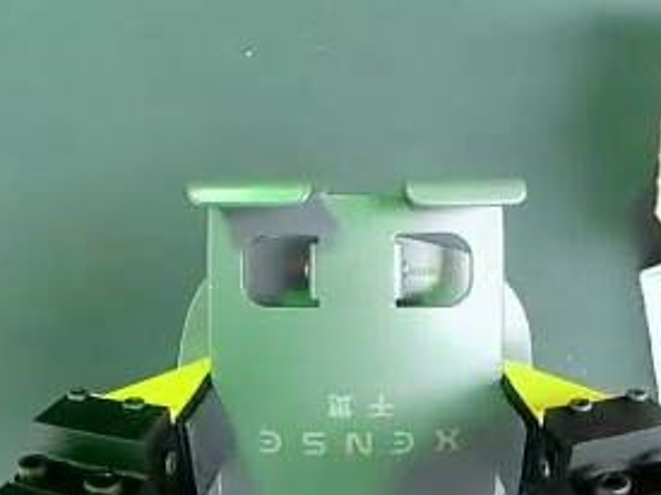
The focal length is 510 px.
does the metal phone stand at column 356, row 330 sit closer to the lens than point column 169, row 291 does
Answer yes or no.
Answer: yes
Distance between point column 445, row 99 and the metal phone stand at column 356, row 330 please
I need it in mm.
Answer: The distance is about 208 millimeters.
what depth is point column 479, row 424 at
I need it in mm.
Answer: Its depth is about 98 millimeters.
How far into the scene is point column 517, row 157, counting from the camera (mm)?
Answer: Its depth is about 270 millimeters.
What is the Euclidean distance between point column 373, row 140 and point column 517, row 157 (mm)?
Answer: Best guess: 83 millimeters.
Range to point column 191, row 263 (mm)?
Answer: Point column 191, row 263 sits about 258 millimeters away.
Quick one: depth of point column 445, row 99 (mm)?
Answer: Close to 268 millimeters.
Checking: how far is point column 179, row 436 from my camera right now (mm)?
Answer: Point column 179, row 436 sits about 86 millimeters away.
